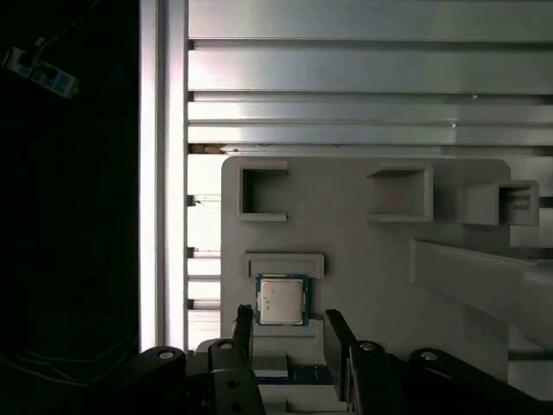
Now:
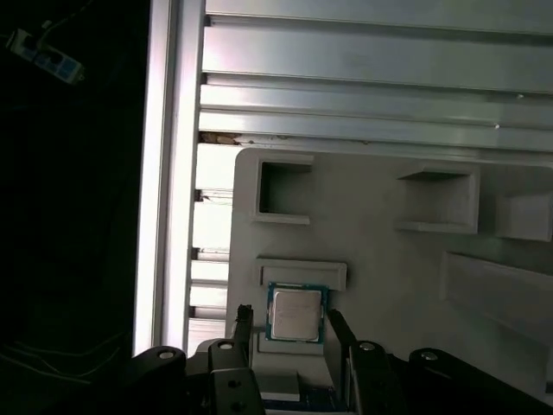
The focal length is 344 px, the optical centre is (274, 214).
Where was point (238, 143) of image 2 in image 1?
[224, 151]
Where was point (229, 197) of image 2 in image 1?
[218, 200]
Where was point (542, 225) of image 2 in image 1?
[490, 211]
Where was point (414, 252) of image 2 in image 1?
[385, 241]
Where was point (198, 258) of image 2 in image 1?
[193, 256]
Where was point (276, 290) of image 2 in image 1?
[262, 281]
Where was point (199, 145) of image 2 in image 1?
[189, 156]
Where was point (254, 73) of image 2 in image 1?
[235, 89]
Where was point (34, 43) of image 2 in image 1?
[29, 60]
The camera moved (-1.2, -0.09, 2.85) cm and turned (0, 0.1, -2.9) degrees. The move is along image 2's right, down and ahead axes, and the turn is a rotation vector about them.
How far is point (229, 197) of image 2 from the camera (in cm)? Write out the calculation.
Match in image 1: (218, 200)
Lens distortion: small
With the camera's turn undone = (218, 200) rotated by (0, -0.1, 2.9) degrees = (218, 197)
Shift in x = 218 - 229 = -11 px
Pixels from centre = 218 - 274 = -56 px
Depth = (focal length * move right - pixels from centre * move ahead) / shift = (344 * (-1.2) - (-56) * 2.85) / (-11) = (-412.8 - (-159.6)) / (-11) = -253.2 / (-11) = 23.0 cm
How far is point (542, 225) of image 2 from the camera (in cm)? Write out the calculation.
Match in image 1: (490, 211)
Lens distortion: small
With the camera's turn undone = (490, 211) rotated by (0, -0.1, 2.9) degrees = (489, 222)
Shift in x = 489 - 542 = -53 px
Pixels from centre = 489 - 274 = 215 px
Depth = (focal length * move right - pixels from centre * move ahead) / shift = (344 * (-1.2) - 215 * 2.85) / (-53) = (-412.8 - 612.75) / (-53) = -1025.55 / (-53) = 19.3 cm
